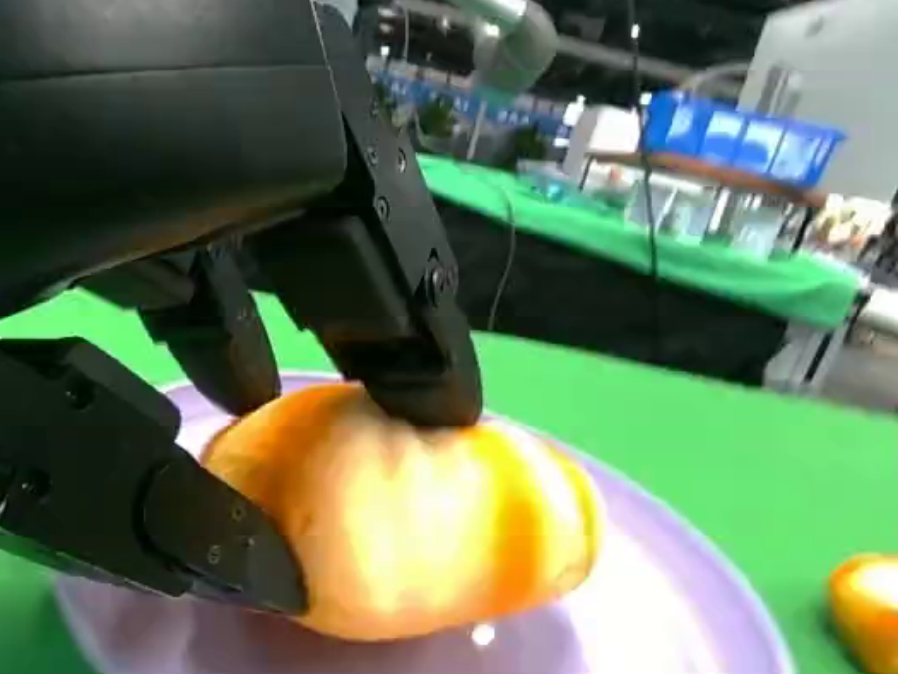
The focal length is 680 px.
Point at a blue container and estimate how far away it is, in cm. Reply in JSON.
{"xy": [785, 149], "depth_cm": 84.5}
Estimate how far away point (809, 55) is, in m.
1.23
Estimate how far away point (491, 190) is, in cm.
80.7
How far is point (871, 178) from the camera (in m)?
1.05
